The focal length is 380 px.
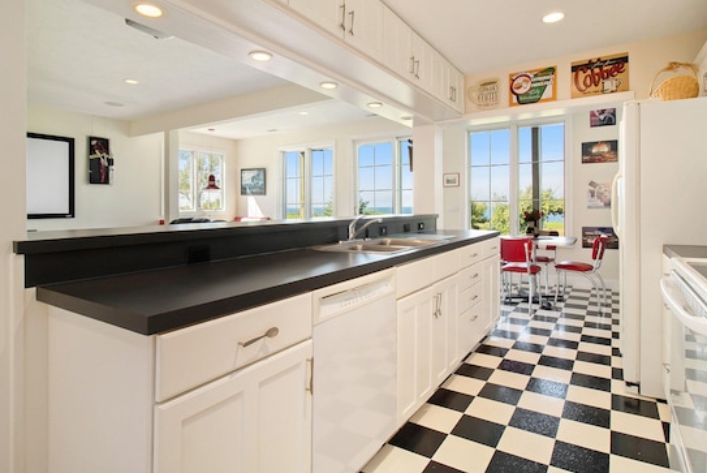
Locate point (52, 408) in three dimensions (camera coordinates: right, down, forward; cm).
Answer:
(-88, 50, 119)

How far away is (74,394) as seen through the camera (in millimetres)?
1116

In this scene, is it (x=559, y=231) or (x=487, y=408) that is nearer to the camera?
(x=487, y=408)

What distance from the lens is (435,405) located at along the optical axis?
2.19 meters

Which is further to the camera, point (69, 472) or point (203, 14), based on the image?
point (203, 14)

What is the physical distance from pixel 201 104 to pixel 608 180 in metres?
5.64

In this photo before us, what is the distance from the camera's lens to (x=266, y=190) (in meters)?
8.15

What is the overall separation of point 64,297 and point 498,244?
3.08 meters

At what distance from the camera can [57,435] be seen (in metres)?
1.18

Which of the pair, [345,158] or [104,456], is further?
[345,158]

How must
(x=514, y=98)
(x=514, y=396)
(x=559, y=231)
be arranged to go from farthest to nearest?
(x=559, y=231), (x=514, y=98), (x=514, y=396)

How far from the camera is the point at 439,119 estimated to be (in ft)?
13.4

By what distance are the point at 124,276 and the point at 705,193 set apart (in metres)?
2.95

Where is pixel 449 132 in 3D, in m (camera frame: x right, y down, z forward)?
(1.55, -1.67, 6.02)

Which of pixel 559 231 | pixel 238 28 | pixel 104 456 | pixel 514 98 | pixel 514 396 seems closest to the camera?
pixel 104 456

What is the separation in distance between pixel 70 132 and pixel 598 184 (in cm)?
772

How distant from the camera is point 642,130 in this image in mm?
2220

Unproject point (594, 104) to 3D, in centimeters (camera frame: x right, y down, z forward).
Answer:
(220, -120, 336)

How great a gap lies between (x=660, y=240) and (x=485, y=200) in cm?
375

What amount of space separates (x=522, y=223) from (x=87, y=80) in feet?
19.4

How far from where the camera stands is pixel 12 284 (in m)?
1.14

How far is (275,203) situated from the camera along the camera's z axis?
8.03 meters

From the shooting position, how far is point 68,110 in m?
5.89
